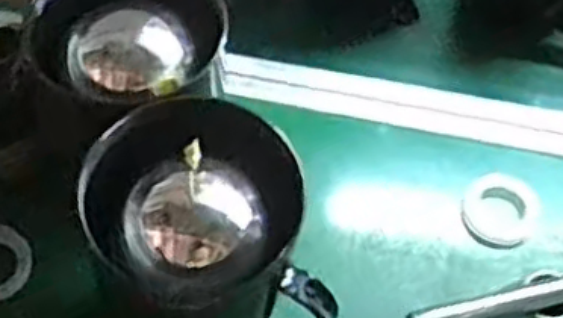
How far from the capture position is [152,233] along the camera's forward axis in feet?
1.80

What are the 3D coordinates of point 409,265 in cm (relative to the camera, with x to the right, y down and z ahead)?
(10.0, 8.4, 73.0)

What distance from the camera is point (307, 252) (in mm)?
791

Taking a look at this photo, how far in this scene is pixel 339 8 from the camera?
0.88 m

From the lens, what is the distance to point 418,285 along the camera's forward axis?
0.73 metres

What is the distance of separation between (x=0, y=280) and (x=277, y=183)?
0.26 meters

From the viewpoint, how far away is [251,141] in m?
0.56

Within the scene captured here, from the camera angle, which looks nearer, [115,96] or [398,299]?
[115,96]

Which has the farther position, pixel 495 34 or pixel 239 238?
pixel 495 34

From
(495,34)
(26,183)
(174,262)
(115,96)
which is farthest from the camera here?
(495,34)

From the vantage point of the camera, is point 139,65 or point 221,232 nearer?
point 221,232

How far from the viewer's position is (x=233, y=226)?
54.9 centimetres

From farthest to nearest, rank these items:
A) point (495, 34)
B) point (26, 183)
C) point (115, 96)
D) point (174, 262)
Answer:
point (495, 34) > point (26, 183) > point (115, 96) > point (174, 262)

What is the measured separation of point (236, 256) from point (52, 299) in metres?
0.18

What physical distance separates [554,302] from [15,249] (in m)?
0.39

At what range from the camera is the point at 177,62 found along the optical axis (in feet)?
2.00

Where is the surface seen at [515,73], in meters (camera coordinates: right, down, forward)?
(0.225, -0.083, 0.895)

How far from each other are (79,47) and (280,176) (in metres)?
0.17

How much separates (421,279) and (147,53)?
0.924ft

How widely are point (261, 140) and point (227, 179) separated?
32 millimetres

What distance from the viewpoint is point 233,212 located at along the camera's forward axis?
1.829 feet

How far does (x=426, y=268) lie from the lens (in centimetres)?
72.5

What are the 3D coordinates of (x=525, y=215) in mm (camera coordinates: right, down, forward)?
(201, 47, 769)
